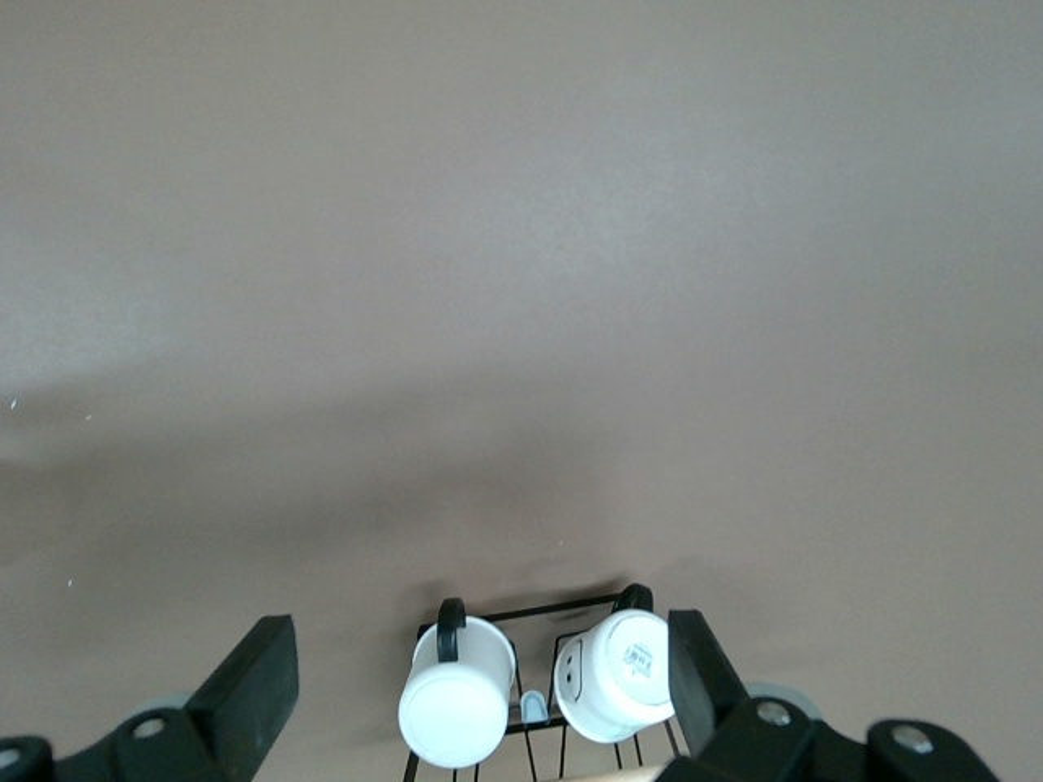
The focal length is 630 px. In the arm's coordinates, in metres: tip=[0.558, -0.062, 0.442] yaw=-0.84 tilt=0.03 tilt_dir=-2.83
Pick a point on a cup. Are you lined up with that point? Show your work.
Cup: pixel (453, 701)
Spot straight below the gripper: (516, 388)
Gap right in the image ≈ -0.049 m
Gap up in the image ≈ -0.221 m
Image right, in the arm's axes = (cos(yaw), sin(yaw)) = (cos(-0.84), sin(-0.84)) = (0.667, -0.745)
Image up, in the arm's axes = (-sin(yaw), cos(yaw)) = (0.745, 0.667)
Move = gap right × image right + gap up × image up = -0.049 × (0.667, -0.745) + (-0.221) × (0.745, 0.667) = (-0.197, -0.111) m
Target = tip + move = (0.558, -0.062) + (-0.197, -0.111) = (0.361, -0.173) m
Distance to move = √((-0.197)² + (-0.111)²) = 0.226 m
Lined up (within 0.02 m)? 0.226 ≥ 0.02, so no
